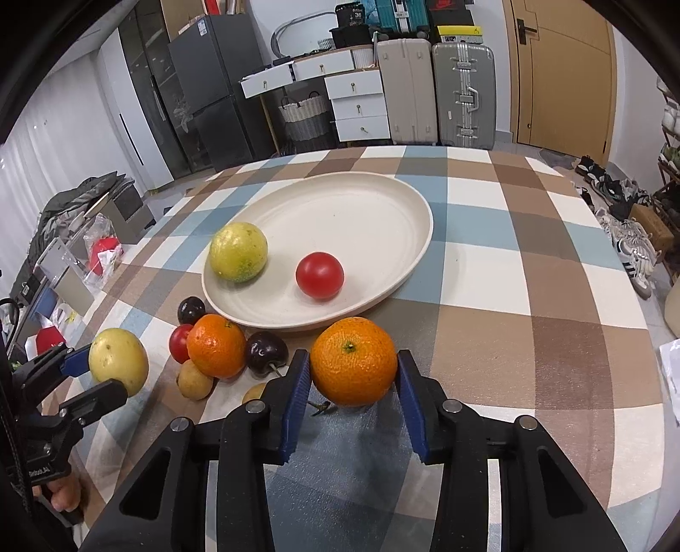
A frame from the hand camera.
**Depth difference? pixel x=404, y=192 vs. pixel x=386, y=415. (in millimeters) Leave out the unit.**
99

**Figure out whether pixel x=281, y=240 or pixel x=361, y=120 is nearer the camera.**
pixel x=281, y=240

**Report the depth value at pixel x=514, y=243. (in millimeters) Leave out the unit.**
191

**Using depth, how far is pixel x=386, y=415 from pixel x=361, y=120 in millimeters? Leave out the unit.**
1743

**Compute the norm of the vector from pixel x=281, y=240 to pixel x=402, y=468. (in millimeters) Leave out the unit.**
218

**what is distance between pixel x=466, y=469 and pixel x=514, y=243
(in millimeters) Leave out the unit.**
199

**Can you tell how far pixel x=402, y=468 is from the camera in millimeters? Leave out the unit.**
108

